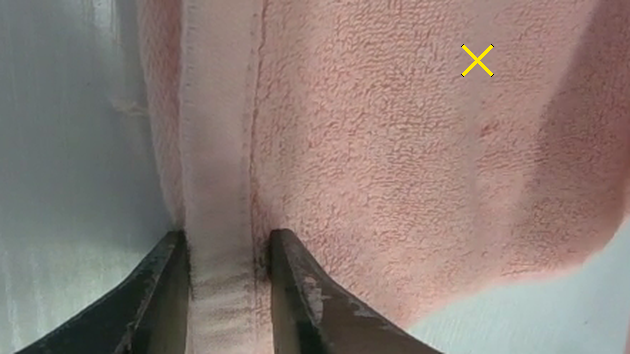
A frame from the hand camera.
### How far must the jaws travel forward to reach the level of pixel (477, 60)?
0.033 meters

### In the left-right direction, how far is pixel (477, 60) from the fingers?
right: 0.061 meters

